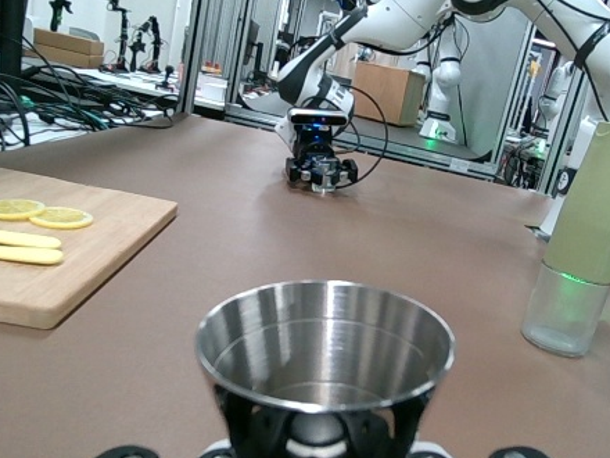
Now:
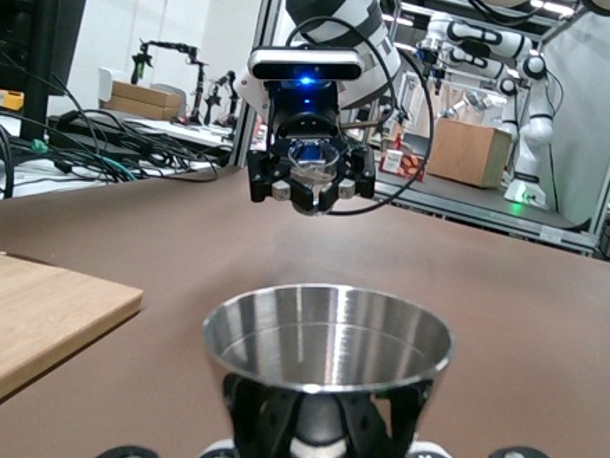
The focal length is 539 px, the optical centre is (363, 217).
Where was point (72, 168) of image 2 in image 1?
[55, 120]
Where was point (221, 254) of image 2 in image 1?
[208, 182]
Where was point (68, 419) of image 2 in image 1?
[174, 263]
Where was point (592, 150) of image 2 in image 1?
[493, 90]
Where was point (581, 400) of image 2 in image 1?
[462, 259]
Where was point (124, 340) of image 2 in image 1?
[178, 230]
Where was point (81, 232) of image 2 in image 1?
[103, 169]
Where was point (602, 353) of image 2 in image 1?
[481, 238]
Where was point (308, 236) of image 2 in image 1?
[265, 168]
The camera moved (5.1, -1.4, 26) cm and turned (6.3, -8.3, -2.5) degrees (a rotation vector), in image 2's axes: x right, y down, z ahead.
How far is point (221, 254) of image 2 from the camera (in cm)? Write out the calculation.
In image 1: (208, 182)
Lens distortion: small
Without the rotation = (208, 182) rotated by (-6.3, 8.3, 2.5) degrees = (290, 237)
Disparity in x = 290 - 221 = 69 px
Pixels from centre = 290 - 363 = -73 px
Depth = (focal length × move right - pixels from centre × move ahead) / disparity = (539 × 5.1 - (-73) × 26) / 69 = (2748.9 - (-1898)) / 69 = 4646.9 / 69 = 67.3 cm
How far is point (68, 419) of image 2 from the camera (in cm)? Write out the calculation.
In image 1: (174, 263)
Lens distortion: small
Without the rotation = (174, 263) rotated by (-6.3, 8.3, 2.5) degrees = (253, 314)
Disparity in x = 253 - 68 = 185 px
Pixels from centre = 253 - 363 = -110 px
Depth = (focal length × move right - pixels from centre × move ahead) / disparity = (539 × 5.1 - (-110) × 26) / 185 = (2748.9 - (-2860)) / 185 = 5608.9 / 185 = 30.3 cm
